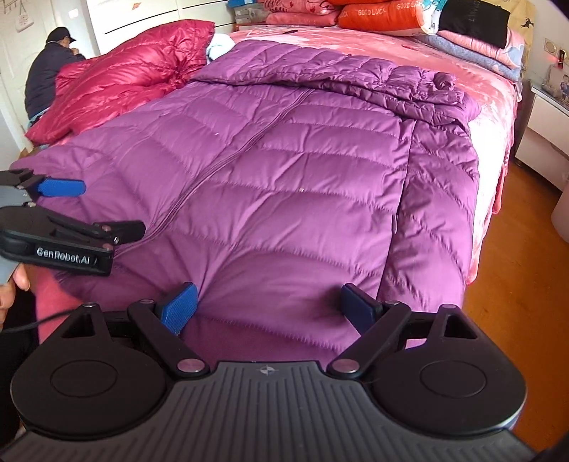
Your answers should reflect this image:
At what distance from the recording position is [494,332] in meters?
0.543

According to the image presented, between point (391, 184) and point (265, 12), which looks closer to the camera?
point (391, 184)

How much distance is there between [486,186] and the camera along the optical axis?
32.0 centimetres

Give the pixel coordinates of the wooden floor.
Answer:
(516,284)

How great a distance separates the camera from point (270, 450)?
3.7cm

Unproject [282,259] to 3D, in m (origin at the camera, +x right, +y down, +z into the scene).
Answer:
(0.005, 0.019, 0.186)

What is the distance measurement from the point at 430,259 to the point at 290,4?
1882 mm

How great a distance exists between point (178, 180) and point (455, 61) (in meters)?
1.199

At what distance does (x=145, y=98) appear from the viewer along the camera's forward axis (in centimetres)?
44.0

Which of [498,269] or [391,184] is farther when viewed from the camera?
[498,269]

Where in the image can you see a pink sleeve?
(53, 302)

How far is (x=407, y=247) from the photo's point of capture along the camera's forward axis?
0.184 metres

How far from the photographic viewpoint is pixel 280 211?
0.699 feet

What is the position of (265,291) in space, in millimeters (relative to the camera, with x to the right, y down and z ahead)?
(-6, 38, 170)

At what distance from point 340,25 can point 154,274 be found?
166.5cm

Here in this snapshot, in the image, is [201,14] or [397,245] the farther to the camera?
[201,14]

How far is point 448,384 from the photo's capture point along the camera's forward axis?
0.046 meters

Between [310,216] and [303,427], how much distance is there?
17.2 centimetres

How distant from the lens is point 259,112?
0.354m
